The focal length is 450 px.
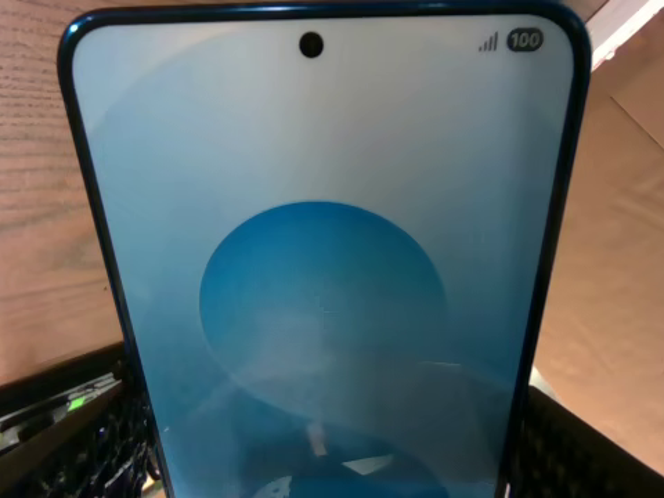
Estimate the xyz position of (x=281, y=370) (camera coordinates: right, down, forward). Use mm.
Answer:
(-9, 22, 83)

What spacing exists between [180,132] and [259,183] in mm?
14

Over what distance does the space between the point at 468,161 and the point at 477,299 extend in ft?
0.077

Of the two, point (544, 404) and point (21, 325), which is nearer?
point (544, 404)

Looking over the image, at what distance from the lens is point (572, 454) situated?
6.9 cm

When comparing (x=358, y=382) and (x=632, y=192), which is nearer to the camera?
(x=358, y=382)

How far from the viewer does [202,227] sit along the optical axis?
0.240 ft

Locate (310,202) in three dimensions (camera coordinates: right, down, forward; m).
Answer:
(-0.003, -0.007, 0.071)

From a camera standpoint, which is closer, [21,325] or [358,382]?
[358,382]

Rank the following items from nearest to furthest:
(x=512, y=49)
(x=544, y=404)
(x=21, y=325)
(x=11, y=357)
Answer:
(x=512, y=49), (x=544, y=404), (x=21, y=325), (x=11, y=357)

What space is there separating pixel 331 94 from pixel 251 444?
0.227ft

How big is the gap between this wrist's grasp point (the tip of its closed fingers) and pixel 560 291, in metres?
0.882

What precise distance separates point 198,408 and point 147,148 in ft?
0.166

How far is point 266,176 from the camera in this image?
70 millimetres

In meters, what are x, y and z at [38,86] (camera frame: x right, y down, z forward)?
(-0.092, -0.051, 0.139)

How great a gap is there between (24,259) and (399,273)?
0.202m

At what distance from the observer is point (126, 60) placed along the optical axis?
64 millimetres

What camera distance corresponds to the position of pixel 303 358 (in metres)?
0.082

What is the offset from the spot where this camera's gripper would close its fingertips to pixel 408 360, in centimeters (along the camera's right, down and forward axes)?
(1.5, -1.4, -1.4)

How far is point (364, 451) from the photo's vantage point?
89 mm

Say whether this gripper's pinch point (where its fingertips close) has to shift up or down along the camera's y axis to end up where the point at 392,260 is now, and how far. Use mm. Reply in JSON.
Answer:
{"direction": "up", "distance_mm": 32}

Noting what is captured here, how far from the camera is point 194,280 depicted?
7.7 centimetres

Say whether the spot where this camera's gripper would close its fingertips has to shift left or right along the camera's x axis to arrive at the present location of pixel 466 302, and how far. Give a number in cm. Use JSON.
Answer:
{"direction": "right", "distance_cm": 2.4}

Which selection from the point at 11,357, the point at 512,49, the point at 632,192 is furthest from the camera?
the point at 632,192

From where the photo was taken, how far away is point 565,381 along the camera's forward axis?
0.888 metres

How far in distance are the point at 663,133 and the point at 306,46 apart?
2.800ft

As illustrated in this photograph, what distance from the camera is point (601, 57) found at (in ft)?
1.298
